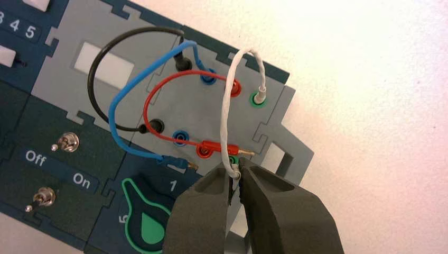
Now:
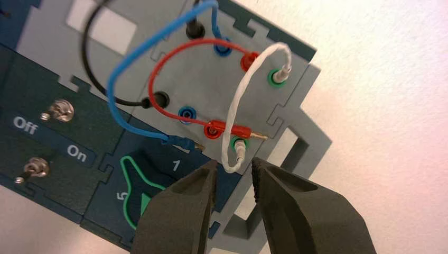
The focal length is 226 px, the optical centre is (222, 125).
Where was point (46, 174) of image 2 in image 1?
[53, 203]
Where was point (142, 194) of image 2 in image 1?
[143, 214]
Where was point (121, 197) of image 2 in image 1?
[122, 220]
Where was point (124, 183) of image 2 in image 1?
[125, 206]
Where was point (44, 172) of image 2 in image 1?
[51, 201]
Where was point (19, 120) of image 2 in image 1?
[30, 154]
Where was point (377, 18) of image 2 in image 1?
[345, 43]
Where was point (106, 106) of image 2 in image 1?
[109, 134]
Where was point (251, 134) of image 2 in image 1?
[239, 151]
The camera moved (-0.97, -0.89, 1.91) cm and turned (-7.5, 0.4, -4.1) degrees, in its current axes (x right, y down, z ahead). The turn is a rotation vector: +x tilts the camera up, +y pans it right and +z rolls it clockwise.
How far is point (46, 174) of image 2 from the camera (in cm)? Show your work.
Same point in image 1: (53, 203)
Lens distortion: small
Corrected for the turn = (53, 203) rotated by (7.5, -0.4, 4.1) degrees = (52, 160)
Shift in y = 160 - 174 = -14 px
Pixels from centre = 160 - 125 = 35 px
Depth = (focal length * move down - pixels from centre * move ahead) / shift = (226 * (-0.89) - 35 * 1.91) / (-14) = (-201.14 - 66.85) / (-14) = -267.99 / (-14) = 19.1 cm
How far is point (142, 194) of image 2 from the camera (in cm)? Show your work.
Same point in image 1: (143, 214)
Lens distortion: small
Corrected for the turn = (143, 214) rotated by (7.5, -0.4, 4.1) degrees = (139, 176)
Shift in y = 176 - 194 = -18 px
Pixels from centre = 176 - 125 = 51 px
Depth = (focal length * move down - pixels from centre * move ahead) / shift = (226 * (-0.89) - 51 * 1.91) / (-18) = (-201.14 - 97.41) / (-18) = -298.55 / (-18) = 16.6 cm
